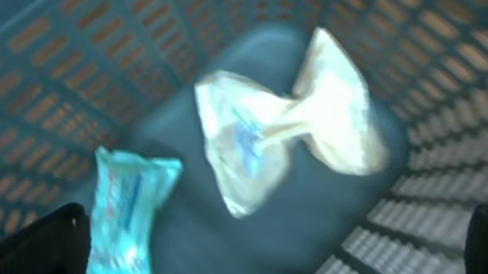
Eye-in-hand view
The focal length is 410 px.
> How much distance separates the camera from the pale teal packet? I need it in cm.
The pale teal packet is at a depth of 37.9 cm.
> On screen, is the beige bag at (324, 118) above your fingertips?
Yes.
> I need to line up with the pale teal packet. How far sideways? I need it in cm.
Measured left/right from the fingertips, the pale teal packet sits 12.6 cm to the left.
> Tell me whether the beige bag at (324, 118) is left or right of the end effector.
Measured against the claw, the beige bag at (324, 118) lies right.
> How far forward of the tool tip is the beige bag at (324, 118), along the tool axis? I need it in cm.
Looking down the gripper's axis, the fingertips are behind the beige bag at (324, 118) by 26.0 cm.
